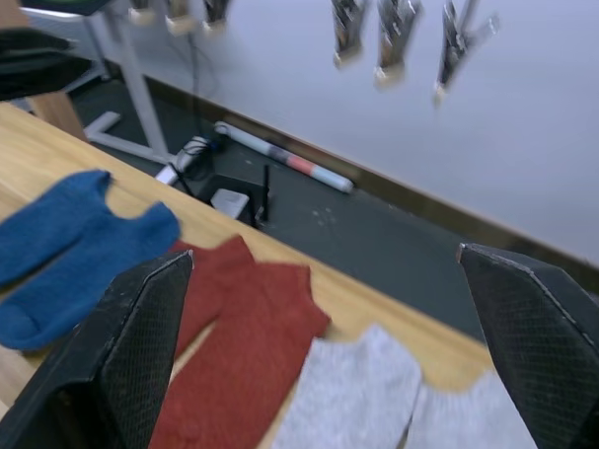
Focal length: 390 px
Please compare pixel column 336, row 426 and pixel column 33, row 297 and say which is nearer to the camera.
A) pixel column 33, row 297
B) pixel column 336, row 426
B) pixel column 336, row 426
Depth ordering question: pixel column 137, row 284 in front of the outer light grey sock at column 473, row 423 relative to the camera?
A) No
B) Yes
B) Yes
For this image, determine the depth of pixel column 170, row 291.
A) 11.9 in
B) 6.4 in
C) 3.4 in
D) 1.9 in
C) 3.4 in
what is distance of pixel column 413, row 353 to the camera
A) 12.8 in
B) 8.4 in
A) 12.8 in
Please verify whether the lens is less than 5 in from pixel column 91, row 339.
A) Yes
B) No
A) Yes
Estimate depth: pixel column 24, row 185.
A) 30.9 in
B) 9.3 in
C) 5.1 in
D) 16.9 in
D) 16.9 in
